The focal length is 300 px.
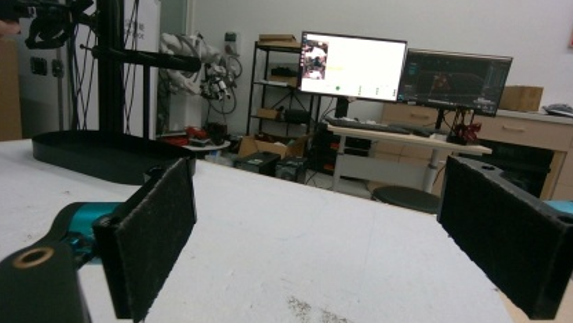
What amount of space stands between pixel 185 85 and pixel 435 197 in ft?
7.948

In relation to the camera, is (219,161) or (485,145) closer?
(485,145)

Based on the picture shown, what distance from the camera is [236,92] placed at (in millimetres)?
3544

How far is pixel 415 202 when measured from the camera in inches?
48.31

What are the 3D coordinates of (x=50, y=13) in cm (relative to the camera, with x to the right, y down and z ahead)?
(-34.8, -21.9, 43.5)

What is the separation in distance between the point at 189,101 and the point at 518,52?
3022 millimetres

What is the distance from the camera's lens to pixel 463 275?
0.300m

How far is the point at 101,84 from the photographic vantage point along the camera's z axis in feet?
4.479

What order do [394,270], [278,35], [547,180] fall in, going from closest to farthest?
[394,270] < [547,180] < [278,35]

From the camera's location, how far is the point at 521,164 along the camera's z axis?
221.8cm

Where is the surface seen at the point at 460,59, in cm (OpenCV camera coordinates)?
(97.1, -56.8, 166.0)

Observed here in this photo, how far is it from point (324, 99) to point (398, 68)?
1.548m

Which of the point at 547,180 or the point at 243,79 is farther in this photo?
the point at 243,79

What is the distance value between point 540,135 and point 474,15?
3.902 feet

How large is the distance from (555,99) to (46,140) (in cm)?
331.0

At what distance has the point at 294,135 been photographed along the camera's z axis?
132.82 inches

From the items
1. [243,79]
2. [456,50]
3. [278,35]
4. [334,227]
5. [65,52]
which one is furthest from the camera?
[243,79]

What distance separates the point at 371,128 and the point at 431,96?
47.1 centimetres

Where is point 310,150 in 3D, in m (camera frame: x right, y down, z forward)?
(0.239, -0.110, 2.985)

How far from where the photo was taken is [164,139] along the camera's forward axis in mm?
2859

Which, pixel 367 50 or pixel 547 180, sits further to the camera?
pixel 547 180

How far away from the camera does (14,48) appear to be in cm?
164.7

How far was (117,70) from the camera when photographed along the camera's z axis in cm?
137.8
